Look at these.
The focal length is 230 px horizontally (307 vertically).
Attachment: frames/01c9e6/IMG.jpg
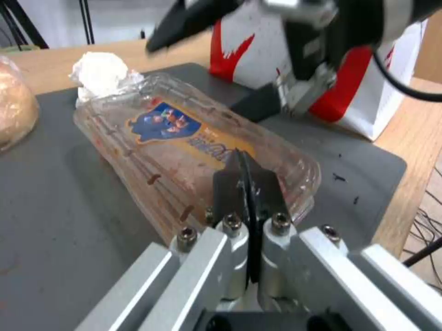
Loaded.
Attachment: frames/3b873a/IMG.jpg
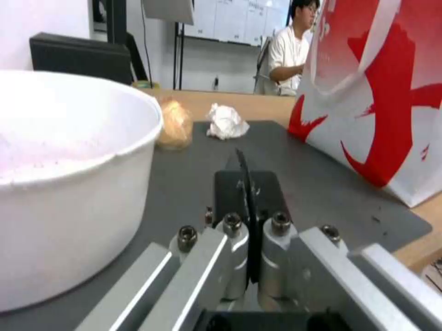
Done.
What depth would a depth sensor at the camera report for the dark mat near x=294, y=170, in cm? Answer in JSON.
{"answer_cm": 41.0}

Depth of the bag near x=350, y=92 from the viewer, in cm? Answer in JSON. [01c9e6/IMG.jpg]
{"answer_cm": 26.1}

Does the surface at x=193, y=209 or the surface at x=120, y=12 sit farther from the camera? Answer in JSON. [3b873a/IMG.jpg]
{"answer": "surface at x=120, y=12"}

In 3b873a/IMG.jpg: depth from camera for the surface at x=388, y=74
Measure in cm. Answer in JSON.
{"answer_cm": 34.0}

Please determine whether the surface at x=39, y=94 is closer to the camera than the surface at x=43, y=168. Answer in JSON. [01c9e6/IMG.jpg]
{"answer": false}

